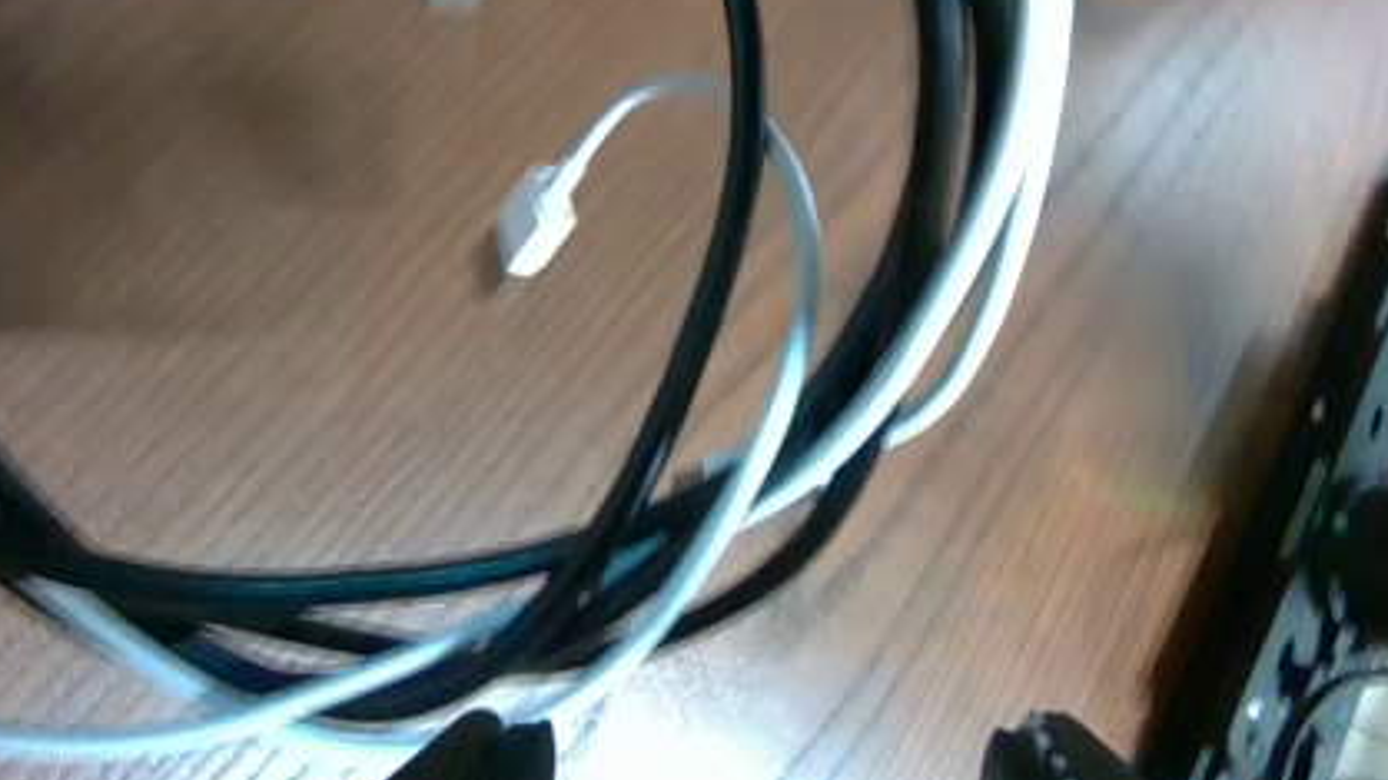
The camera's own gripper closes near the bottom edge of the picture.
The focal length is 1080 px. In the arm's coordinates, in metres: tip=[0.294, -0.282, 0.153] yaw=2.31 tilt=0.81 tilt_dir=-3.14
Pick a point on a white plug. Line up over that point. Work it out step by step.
White plug: pixel (536, 220)
Going straight down, the gripper lands at: (321, 614)
Offset right in the picture ~ 0.043 m
Offset up in the picture ~ 0.091 m
Picture right, in the arm's axes = (cos(yaw), sin(yaw)) = (cos(2.31), sin(2.31)) = (-0.674, 0.739)
Picture up, in the arm's axes = (-sin(yaw), cos(yaw)) = (-0.739, -0.674)
Move = offset right * picture right + offset up * picture up = 0.043 * (-0.674, 0.739) + 0.091 * (-0.739, -0.674) = (-0.096, -0.030) m
New position = tip + move = (0.294, -0.282) + (-0.096, -0.030) = (0.198, -0.312) m
Length of the move = sqrt((-0.096)**2 + (-0.030)**2) = 0.101 m
Lined up before the move (within 0.02 m)? 0.101 >= 0.02, so no
